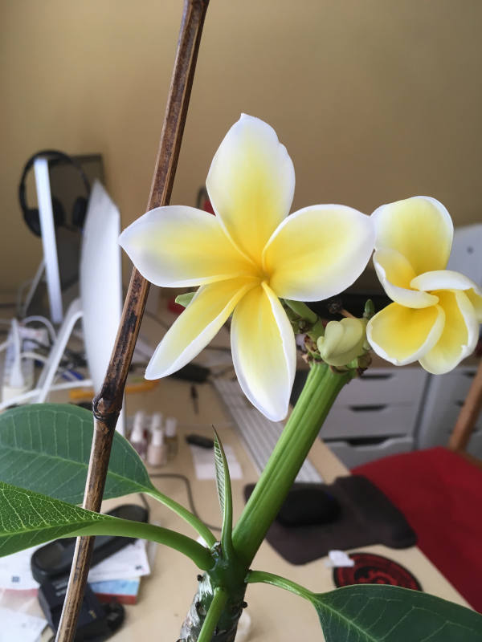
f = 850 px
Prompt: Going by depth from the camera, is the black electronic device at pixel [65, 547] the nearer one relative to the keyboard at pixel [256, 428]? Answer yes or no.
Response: yes

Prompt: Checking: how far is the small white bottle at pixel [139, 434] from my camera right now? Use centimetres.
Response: 146.6 cm

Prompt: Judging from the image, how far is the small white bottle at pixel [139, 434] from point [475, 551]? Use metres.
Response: 0.646 m

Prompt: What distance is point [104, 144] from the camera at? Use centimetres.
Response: 209.9 cm

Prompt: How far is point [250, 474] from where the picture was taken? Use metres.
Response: 1.455 m

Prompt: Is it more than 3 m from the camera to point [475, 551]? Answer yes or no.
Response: no

